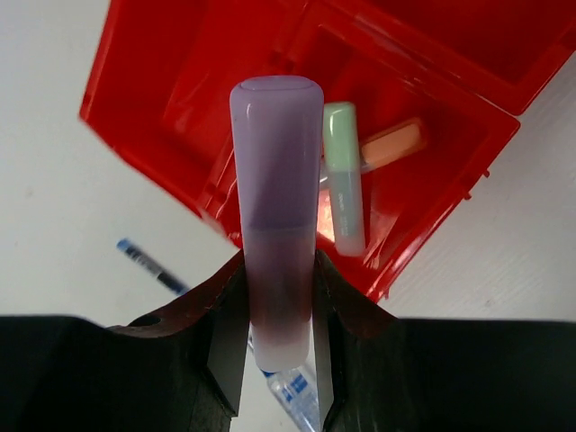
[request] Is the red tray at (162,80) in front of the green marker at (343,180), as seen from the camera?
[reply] No
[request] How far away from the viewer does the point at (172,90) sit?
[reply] It's roughly 30.2 centimetres from the lens.
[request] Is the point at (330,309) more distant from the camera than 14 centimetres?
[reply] No
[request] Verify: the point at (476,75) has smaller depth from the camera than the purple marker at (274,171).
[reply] No
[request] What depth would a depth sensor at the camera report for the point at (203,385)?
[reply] It's about 6.8 centimetres away.
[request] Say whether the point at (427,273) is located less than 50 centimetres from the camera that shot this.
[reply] Yes
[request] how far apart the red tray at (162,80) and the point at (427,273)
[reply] The distance is about 26.1 centimetres.
